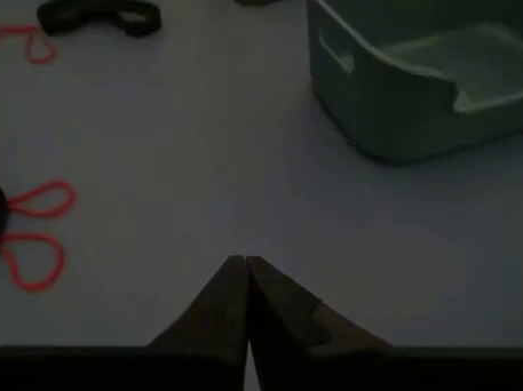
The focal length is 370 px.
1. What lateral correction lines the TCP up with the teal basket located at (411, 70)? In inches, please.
3.3 inches to the right
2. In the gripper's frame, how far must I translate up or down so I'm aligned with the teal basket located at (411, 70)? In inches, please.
2.2 inches up
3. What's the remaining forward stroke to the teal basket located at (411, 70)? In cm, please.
9.4 centimeters
